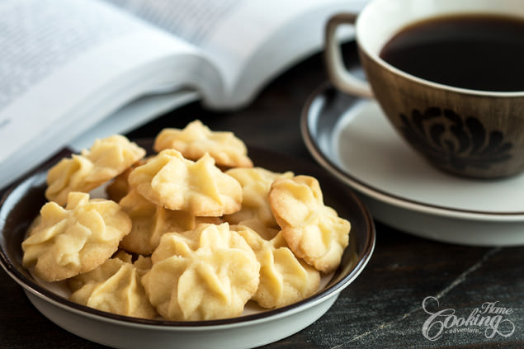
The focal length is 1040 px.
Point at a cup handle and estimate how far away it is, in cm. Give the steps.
Pixel: (337, 62)
Opposite edges: (331, 17), (351, 93)
Size in pixels = sqrt((351 - 331)**2 + (93 - 17)**2) = 79 px
Physical size ~ 3.8 cm
Distance from the camera = focal length * physical size / size in pixels = 1040 * 3.8 / 79 = 50.0 cm
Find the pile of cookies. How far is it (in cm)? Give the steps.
Pixel: (183, 229)
Opposite edges: (32, 224), (346, 237)
Size in pixels = sqrt((346 - 32)**2 + (237 - 224)**2) = 314 px
Physical size ~ 11.3 cm
Distance from the camera = focal length * physical size / size in pixels = 1040 * 11.3 / 314 = 37.4 cm
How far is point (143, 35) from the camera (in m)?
0.509
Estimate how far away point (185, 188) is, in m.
0.375
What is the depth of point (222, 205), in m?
0.374
